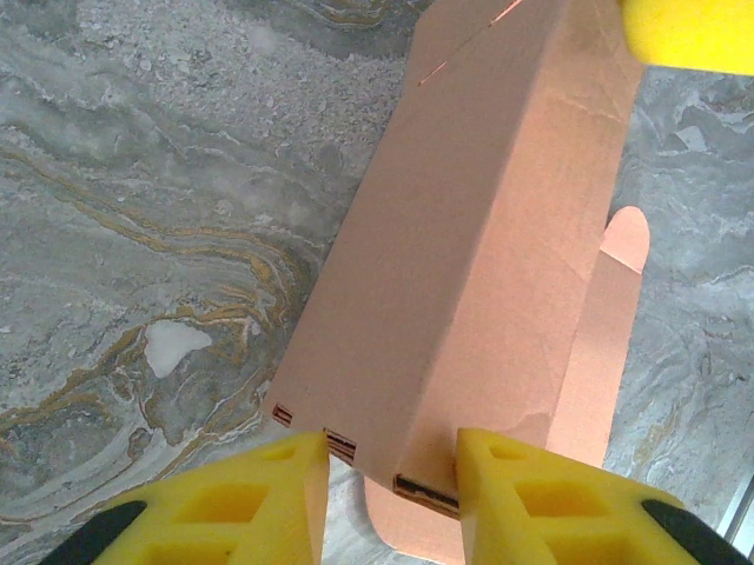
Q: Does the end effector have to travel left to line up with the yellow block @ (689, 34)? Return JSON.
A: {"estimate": false}
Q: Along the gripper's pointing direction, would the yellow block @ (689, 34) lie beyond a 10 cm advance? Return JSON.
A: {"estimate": false}
